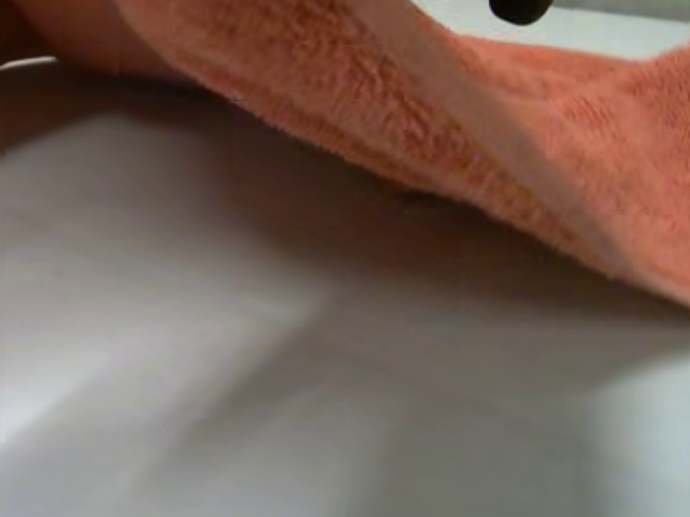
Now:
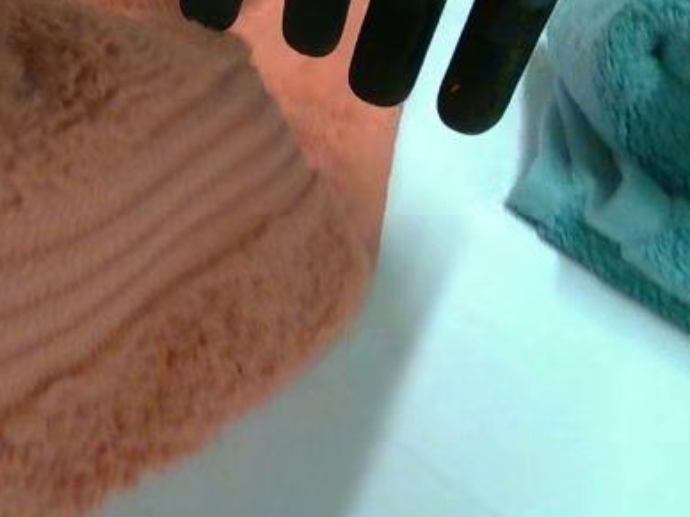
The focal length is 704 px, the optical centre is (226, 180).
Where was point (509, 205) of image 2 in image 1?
out of view
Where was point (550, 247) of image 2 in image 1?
out of view
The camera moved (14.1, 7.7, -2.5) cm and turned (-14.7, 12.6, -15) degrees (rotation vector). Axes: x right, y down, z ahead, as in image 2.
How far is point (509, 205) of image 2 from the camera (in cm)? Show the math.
In image 1: out of view, so can't triangulate
Estimated depth ~ 24.2 cm
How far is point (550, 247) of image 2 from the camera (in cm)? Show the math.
In image 1: out of view, so can't triangulate
Estimated depth ~ 23.2 cm
